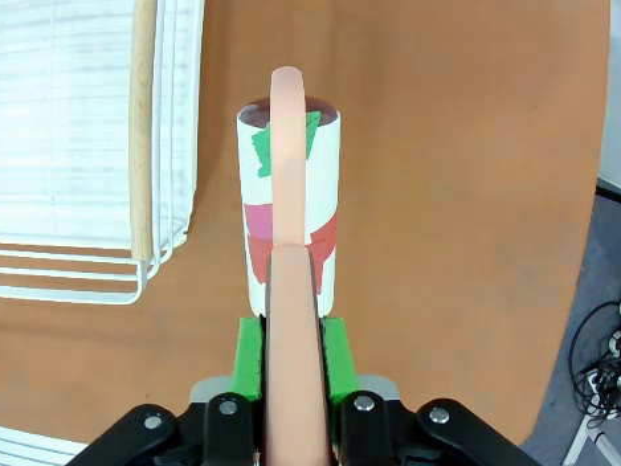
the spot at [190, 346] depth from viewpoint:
47.1 centimeters.
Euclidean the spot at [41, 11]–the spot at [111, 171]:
17.4 centimeters.
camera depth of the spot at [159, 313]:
46.0 centimeters.
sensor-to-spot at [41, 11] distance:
36.8 centimeters.
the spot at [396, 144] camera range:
43.1 centimeters.
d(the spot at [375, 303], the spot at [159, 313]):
21.6 centimeters.
